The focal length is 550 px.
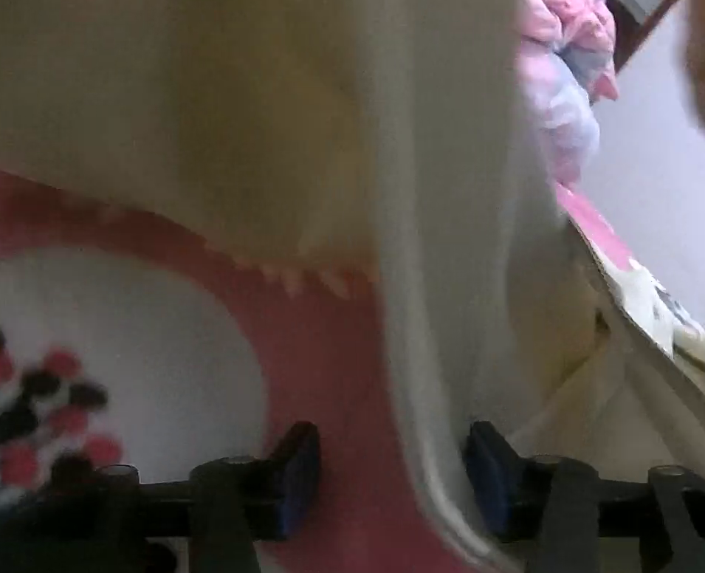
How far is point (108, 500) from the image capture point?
81mm

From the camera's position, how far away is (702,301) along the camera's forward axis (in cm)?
140.1

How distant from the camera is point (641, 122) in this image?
5.926ft

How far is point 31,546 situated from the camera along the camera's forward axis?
0.063m

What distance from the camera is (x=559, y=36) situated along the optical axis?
79.6 centimetres

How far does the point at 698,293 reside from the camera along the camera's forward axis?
1420mm

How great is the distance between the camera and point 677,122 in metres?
1.661

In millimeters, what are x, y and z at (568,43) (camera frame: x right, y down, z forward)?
(403, -469, 924)

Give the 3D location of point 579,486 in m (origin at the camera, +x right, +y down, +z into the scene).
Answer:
(0.038, 0.034, 0.084)

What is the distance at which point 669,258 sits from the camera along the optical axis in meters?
1.543

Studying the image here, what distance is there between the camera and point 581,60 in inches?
38.69

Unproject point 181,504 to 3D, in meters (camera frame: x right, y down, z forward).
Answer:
(-0.029, 0.036, 0.084)
